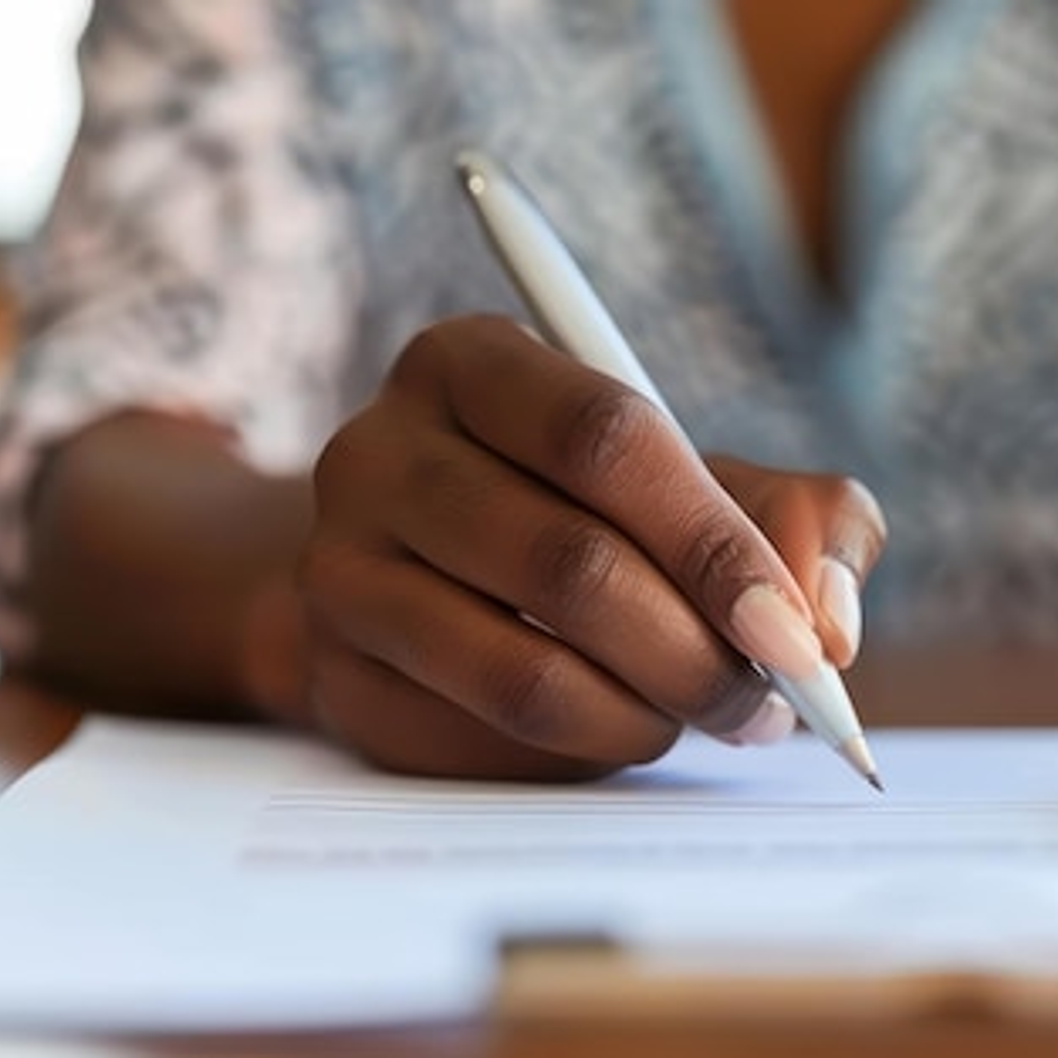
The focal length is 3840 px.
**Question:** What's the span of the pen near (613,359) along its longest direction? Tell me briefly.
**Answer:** The estimate for the length of the pen near (613,359) is 13.2 cm.

